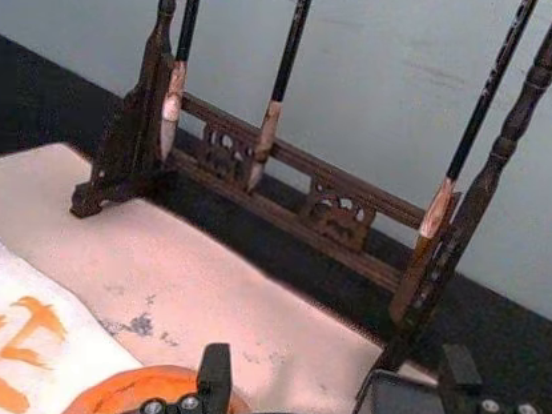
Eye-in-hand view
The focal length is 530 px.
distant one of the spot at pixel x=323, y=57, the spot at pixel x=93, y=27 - The spot at pixel x=93, y=27
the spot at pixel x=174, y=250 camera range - 403 millimeters
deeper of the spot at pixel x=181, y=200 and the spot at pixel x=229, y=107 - The spot at pixel x=229, y=107
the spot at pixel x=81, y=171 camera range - 473 millimeters
